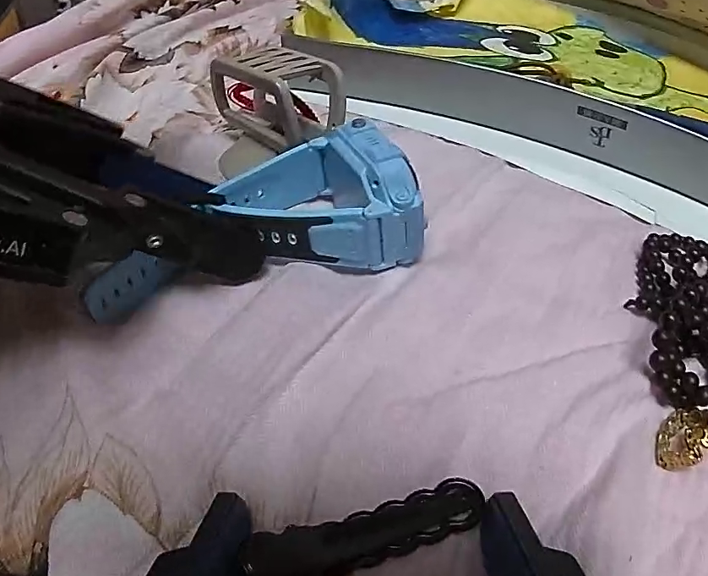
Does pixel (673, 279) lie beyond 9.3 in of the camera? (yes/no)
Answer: no
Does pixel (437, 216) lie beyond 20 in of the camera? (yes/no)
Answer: no
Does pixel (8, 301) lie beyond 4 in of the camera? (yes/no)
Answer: yes
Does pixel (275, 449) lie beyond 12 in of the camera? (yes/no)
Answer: no
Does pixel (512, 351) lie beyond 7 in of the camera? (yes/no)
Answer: no
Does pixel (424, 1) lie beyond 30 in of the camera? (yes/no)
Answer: no
